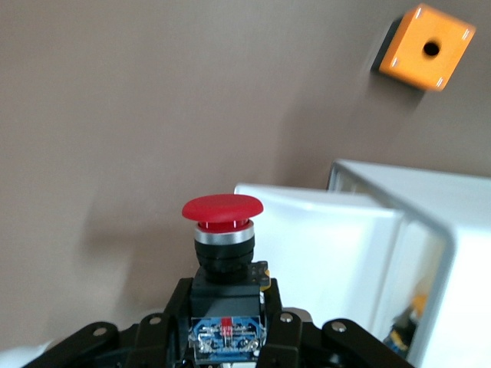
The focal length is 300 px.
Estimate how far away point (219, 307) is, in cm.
13.5
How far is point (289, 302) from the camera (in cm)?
31.9
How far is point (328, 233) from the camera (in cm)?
29.4
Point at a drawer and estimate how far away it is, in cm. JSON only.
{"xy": [322, 230], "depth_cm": 29.4}
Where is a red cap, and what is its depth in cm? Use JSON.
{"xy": [222, 208], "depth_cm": 14.2}
